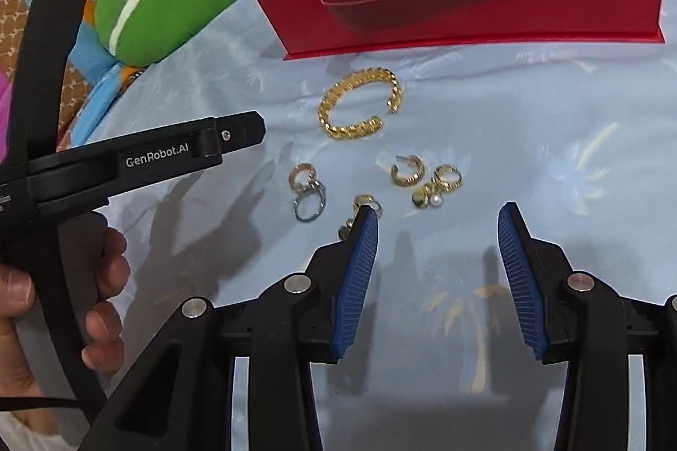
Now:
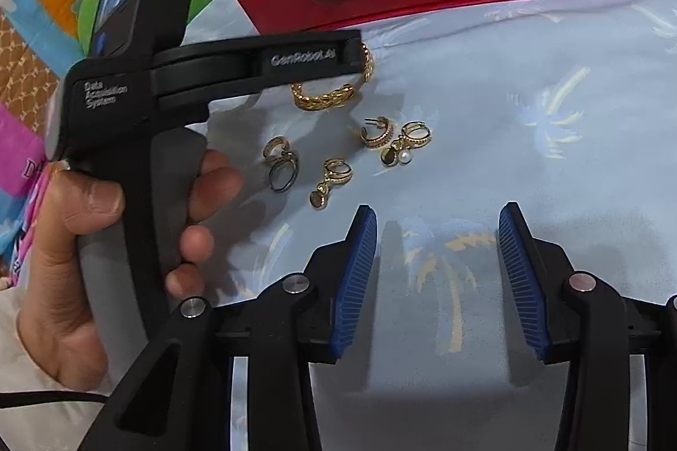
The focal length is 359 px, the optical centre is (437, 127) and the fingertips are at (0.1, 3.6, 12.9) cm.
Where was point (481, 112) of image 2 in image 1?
[512, 161]
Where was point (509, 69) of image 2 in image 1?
[541, 117]
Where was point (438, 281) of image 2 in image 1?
[464, 325]
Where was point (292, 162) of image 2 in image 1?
[319, 192]
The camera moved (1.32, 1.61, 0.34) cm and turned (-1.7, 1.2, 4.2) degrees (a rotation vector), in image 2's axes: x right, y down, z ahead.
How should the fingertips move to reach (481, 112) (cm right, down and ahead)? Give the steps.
Same point in image 1: (512, 161)
Lens distortion: small
Without the rotation = (512, 161) rotated by (1.7, -1.2, -4.2) degrees = (506, 145)
Disparity in y = 145 − 112 = 33 px
Pixels from centre = 145 − 127 = 18 px
Depth = (focal length × move down − pixels from centre × move ahead) / disparity = (359 × 1.61 − 18 × 0.34) / 33 = (577.99 − 6.12) / 33 = 571.87 / 33 = 17.3 cm
Right of the camera = (x − centre x) × depth / focal length = (481 − 437) × 17.3 / 359 = 2.1 cm
Down from the camera = (y − centre y) × depth / focal length = (112 − 127) × 17.3 / 359 = -0.7 cm
From the fingertips = (right, down, depth) − fingertips = (2.1, -0.7, 17.3) − (0.1, 3.6, 12.9) = (2.0, -4.3, 4.4) cm
Is that point where the fingertips would close? no
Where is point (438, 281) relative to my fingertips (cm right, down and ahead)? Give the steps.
Same point in image 1: (464, 325)
Lens distortion: too large to triangulate
Depth ≈ 12.3 cm
Right of the camera ≈ 0.0 cm
Down from the camera ≈ 5.7 cm
From the fingertips = (right, down, depth) − fingertips = (0.0, 5.7, 12.3) − (0.1, 3.6, 12.9) = (-0.1, 2.1, -0.6) cm
Is that point where the fingertips would close? maybe
